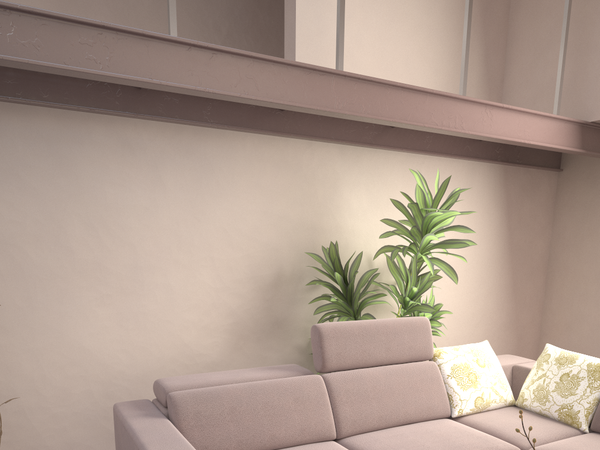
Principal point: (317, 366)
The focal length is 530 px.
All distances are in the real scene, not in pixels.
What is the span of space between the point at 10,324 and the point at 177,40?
1682 mm

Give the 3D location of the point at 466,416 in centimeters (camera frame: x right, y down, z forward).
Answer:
(87, 29, 311)

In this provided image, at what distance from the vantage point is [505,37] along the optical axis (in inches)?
168

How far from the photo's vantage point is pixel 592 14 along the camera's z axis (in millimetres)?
3669

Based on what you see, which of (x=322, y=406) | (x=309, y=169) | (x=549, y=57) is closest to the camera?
(x=322, y=406)

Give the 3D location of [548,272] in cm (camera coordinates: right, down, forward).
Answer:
(214, -88, 494)

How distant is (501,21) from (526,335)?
2.61 meters

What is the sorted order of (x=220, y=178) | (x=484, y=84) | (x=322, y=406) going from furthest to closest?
(x=484, y=84)
(x=220, y=178)
(x=322, y=406)

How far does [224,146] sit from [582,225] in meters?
3.17

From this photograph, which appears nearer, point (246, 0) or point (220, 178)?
point (220, 178)

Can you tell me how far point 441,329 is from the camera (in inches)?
175

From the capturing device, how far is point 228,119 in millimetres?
3208

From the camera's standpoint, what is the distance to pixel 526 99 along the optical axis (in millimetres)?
4183

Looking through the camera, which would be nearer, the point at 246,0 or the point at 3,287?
the point at 3,287

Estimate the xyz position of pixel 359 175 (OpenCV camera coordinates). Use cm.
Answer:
(29, -135, 375)

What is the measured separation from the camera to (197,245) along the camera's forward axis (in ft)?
10.8

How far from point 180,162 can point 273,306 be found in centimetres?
106

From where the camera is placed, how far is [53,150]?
281 centimetres

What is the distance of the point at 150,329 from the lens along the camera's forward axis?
325cm

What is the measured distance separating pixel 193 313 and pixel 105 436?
92cm

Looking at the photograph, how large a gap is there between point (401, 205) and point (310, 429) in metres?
1.66

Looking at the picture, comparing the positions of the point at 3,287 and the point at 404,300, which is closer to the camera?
the point at 3,287

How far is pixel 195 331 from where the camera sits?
3392 mm
